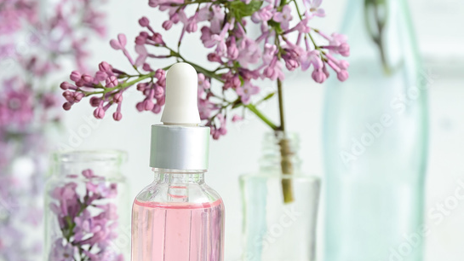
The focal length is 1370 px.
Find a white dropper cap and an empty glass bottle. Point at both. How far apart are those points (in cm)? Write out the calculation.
White dropper cap: pixel (180, 124), depth: about 46.2 cm
Empty glass bottle: pixel (278, 233), depth: about 55.2 cm
Gap in the image plane: about 6.0 cm
Depth gap = 55.2 - 46.2 = 9.0 cm
Distance = sqrt(gap in the image plane^2 + depth gap^2) = sqrt(6.0^2 + 9.0^2) = 10.8 cm
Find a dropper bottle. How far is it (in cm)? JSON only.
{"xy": [178, 239], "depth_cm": 46.9}
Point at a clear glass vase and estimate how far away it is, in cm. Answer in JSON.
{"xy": [376, 133], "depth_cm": 66.8}
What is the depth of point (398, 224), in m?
0.671
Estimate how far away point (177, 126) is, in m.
0.461
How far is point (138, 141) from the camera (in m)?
0.830
